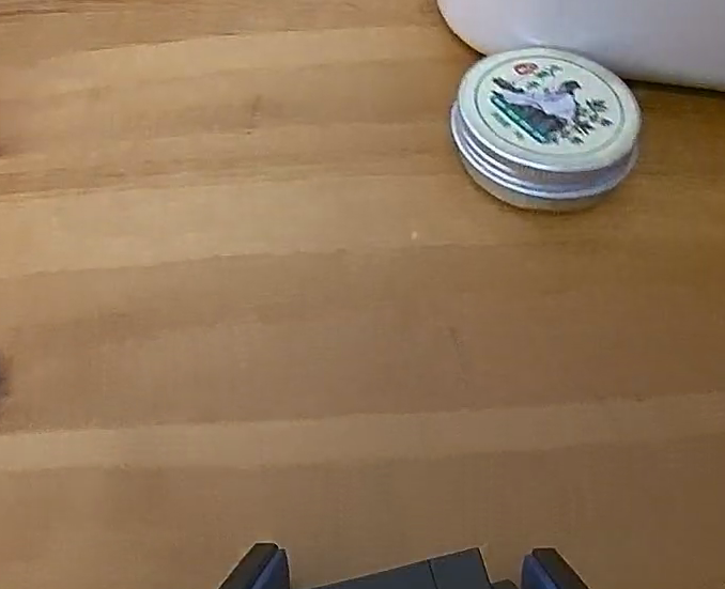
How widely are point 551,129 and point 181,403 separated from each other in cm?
12.1

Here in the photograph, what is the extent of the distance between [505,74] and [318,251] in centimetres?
7.5

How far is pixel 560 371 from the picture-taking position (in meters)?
0.194

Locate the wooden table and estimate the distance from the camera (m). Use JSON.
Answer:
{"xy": [195, 315], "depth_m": 0.204}

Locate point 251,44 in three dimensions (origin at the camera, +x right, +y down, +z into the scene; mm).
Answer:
(-38, -86, 264)

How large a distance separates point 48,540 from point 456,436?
10.0 cm

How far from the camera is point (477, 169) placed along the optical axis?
217mm

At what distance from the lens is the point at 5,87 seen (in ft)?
0.847

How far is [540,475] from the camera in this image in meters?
0.179

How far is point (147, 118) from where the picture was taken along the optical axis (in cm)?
24.5

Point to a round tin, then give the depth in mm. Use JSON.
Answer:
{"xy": [545, 125], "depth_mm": 212}

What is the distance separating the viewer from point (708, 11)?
0.684 ft

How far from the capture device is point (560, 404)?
18.9 centimetres

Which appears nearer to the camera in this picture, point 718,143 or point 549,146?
point 549,146

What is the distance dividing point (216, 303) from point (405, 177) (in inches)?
2.57

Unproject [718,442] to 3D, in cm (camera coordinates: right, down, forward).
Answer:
(8.8, 3.5, 18.2)

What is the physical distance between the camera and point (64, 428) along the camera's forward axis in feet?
0.615

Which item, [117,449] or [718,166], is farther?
[718,166]

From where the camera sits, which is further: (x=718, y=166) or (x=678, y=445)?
(x=718, y=166)
